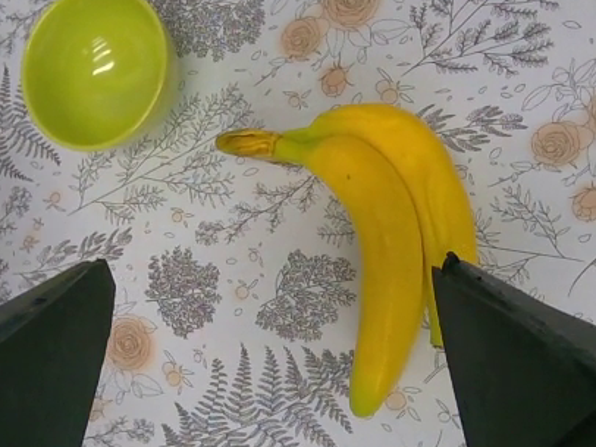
how much left or right till im lined up with the yellow-green bowl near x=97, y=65
(in centimeters) No need to be exact. Left by 13cm.
From the tips of the fingers, how far forward along the approach axis is the yellow-green bowl? (in centimeters) No need to be exact. 26cm.
